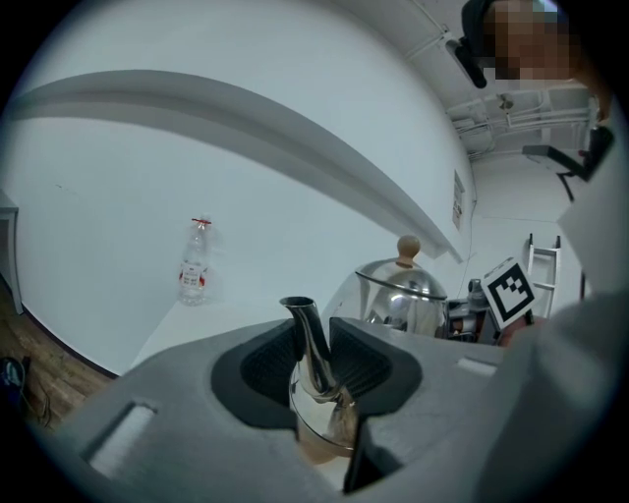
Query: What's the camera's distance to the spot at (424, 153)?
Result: 0.525 m
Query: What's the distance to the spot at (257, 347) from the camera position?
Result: 0.068 m
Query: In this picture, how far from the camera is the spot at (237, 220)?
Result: 0.437 m
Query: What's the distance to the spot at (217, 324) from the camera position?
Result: 0.357 m
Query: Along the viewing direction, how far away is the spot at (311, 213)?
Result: 0.533 m
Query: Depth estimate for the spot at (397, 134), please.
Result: 0.437 m
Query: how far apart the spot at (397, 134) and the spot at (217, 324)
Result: 0.895 m
